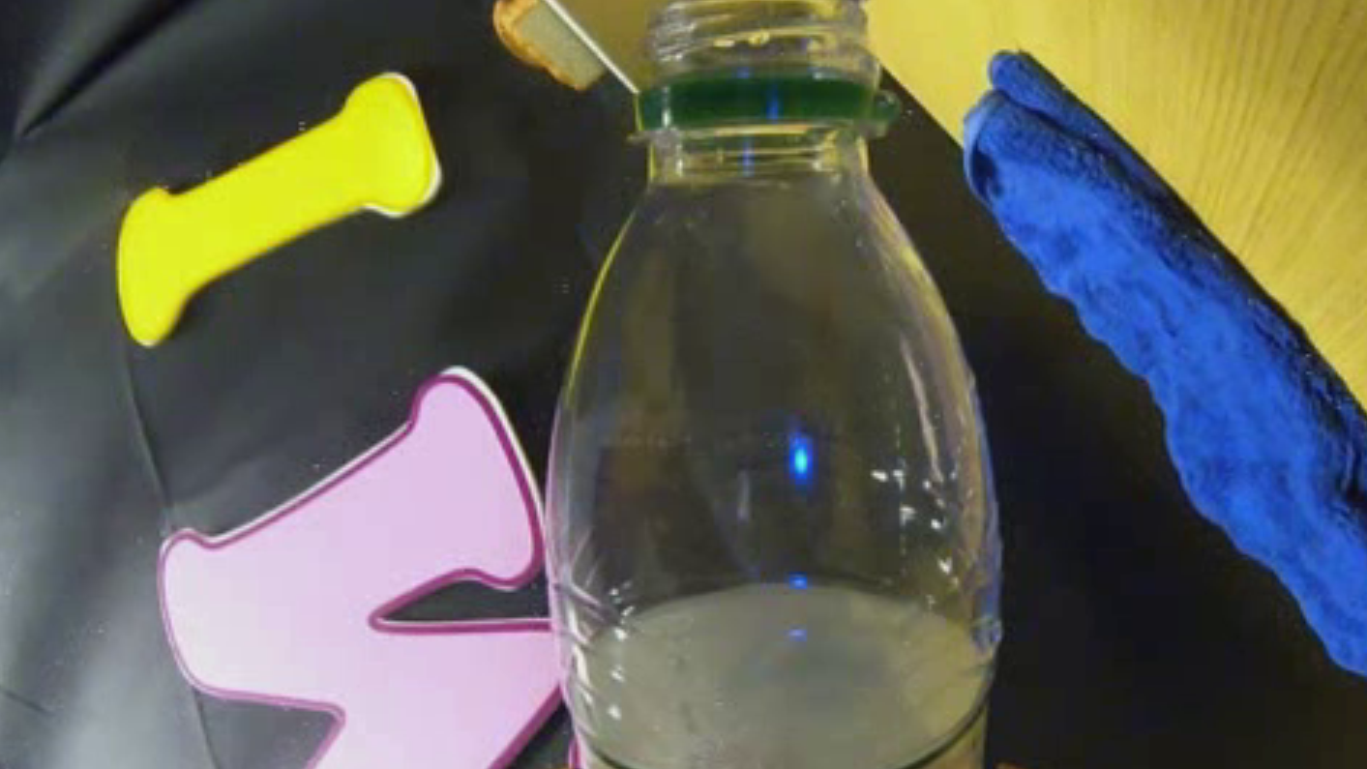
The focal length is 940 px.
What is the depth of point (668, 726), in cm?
9.9
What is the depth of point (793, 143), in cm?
10.1
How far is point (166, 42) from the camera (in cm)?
75.6
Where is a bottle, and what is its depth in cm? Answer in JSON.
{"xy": [767, 488], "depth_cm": 9.7}
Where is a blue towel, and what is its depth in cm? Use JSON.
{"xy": [1284, 459], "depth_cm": 30.2}
